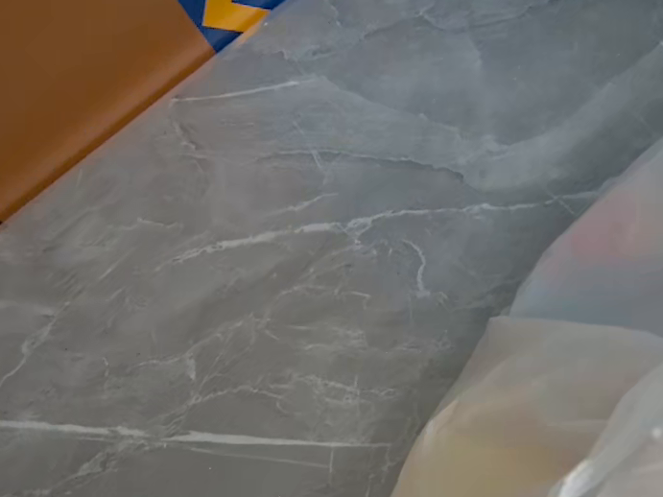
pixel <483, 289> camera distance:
35 centimetres
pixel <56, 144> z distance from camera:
57 centimetres
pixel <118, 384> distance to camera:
43 centimetres
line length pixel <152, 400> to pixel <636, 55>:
35 centimetres
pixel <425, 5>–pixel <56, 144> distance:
29 centimetres
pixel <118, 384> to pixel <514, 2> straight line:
34 centimetres
